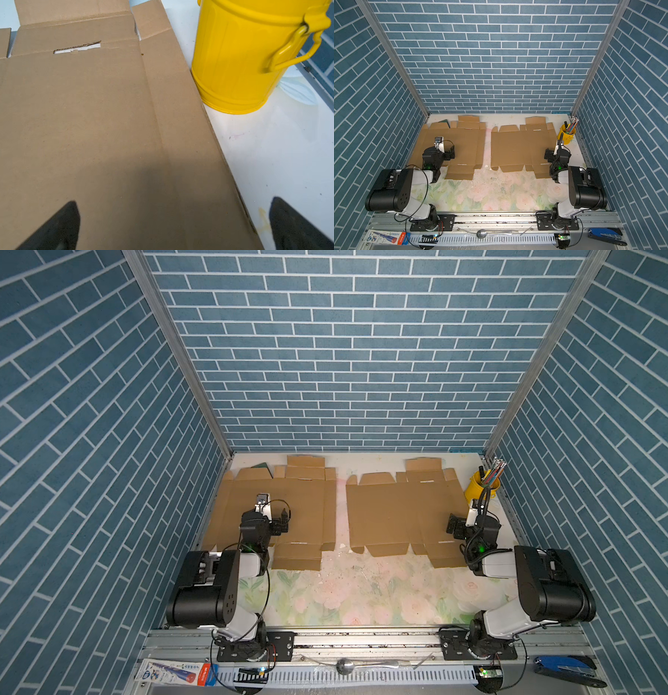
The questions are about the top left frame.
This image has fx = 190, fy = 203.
Q1. Is the yellow bucket at column 248, row 45 on the gripper's right or left side?
A1. right

Q2. on the wrist cam picture how far up or down is the yellow bucket at column 248, row 45 from where the fingers aim
Round it. Don't use digits.
A2. up six centimetres

Q3. Tell me whether the jaws would still fall short of the yellow bucket at column 248, row 45 once pushed 4 centimetres along their axis.
A3. yep

